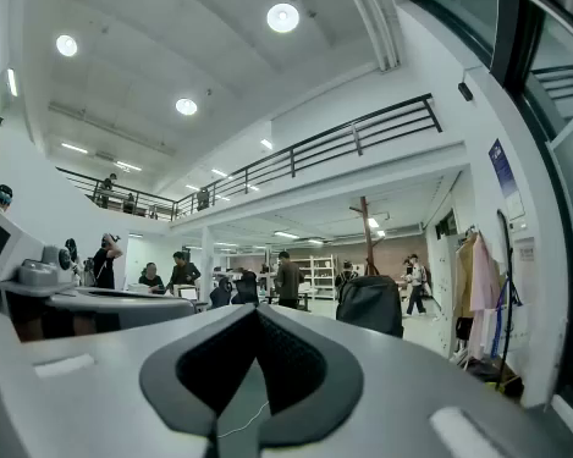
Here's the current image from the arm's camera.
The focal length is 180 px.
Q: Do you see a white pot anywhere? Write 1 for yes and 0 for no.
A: 0
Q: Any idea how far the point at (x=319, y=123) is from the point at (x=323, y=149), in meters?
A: 0.72 m
